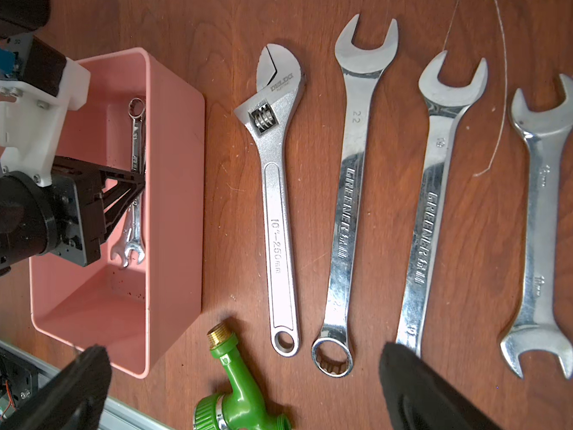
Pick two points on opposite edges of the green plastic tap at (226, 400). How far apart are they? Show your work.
Real size ≈ 6.7 cm
Edge pixels: (193, 421), (256, 382)
Size in the image = √((256 - 193)² + (421 - 382)²) = 74 px
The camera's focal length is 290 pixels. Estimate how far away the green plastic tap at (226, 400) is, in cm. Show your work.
Depth = focal length × real size / size in the image = 290 × 6.7 / 74 = 26.3 cm
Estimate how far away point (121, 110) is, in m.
0.320
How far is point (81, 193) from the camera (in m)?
0.216
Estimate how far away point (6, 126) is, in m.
0.200
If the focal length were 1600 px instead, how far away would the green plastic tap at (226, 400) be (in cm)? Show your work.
Depth = focal length × real size / size in the image = 1600 × 6.7 / 74 = 144.9 cm
